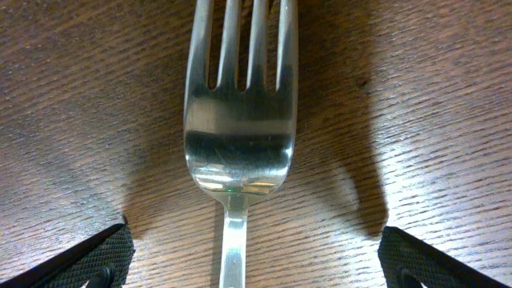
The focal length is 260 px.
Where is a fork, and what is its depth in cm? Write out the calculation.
Location: (238, 122)
Endpoints: (185, 143), (293, 143)
Span in the image = 293 − 185 = 108 px
Actual span ≈ 2.8 cm
Distance = focal length × actual span ÷ span in the image = 260 × 2.8 ÷ 108 = 6.7 cm
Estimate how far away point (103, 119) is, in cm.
7.6
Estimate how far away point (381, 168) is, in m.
0.083
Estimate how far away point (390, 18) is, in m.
0.064
